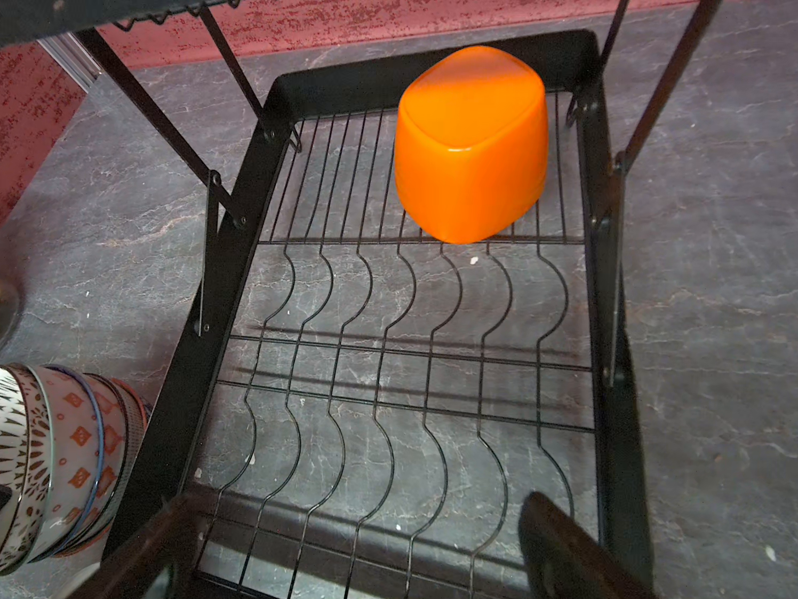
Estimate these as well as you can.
Bucketing x into two bins where bin 0 is the left half, which does the part of the dish rack @ (229, 266) fall in, column 0 or column 1?
column 0

If a grasp were aimed at the exact centre of this view, on which side of the gripper would the patterned bowls @ (30, 460) be, left or right?
left

